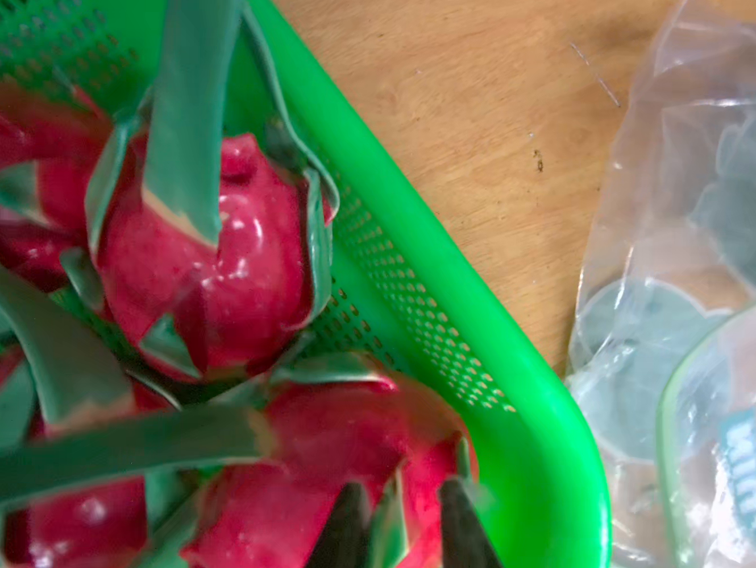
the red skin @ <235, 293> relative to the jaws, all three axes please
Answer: 2.3 inches to the left / 0.8 inches up / 2.4 inches forward
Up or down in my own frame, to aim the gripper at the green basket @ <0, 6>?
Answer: up
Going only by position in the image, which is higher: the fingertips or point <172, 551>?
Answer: the fingertips
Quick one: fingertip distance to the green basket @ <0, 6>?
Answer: 10.3 inches
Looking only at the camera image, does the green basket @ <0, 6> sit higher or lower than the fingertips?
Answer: higher
